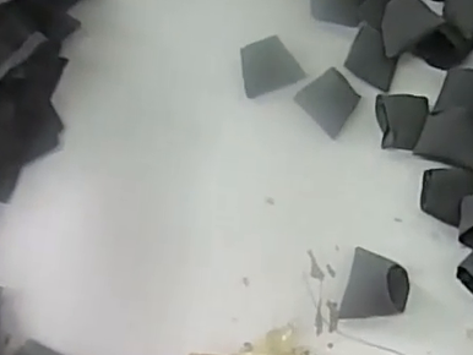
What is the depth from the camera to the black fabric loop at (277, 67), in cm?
50.1
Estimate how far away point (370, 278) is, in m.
0.397
